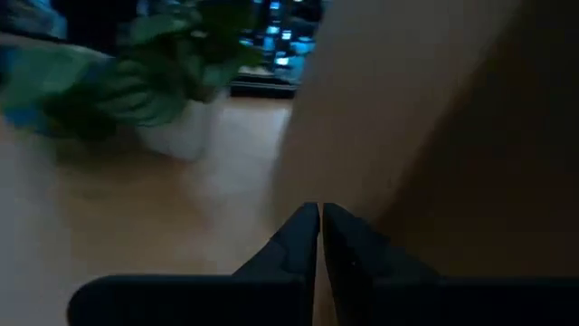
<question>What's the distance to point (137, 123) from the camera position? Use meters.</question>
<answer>0.253 m</answer>
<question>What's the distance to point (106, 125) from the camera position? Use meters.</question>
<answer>0.273 m</answer>
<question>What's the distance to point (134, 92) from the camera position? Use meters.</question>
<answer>0.242 m</answer>
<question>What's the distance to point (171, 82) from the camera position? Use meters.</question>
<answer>0.253 m</answer>
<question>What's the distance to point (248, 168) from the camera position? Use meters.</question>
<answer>0.329 m</answer>
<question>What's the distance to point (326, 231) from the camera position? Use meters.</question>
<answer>0.093 m</answer>
